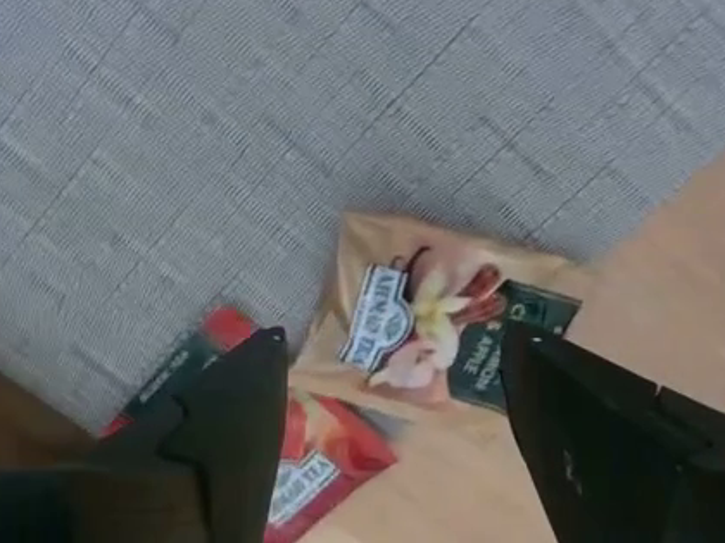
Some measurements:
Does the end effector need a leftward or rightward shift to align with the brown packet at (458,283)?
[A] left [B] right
B
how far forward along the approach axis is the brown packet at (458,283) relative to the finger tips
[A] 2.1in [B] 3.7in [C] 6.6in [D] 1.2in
A
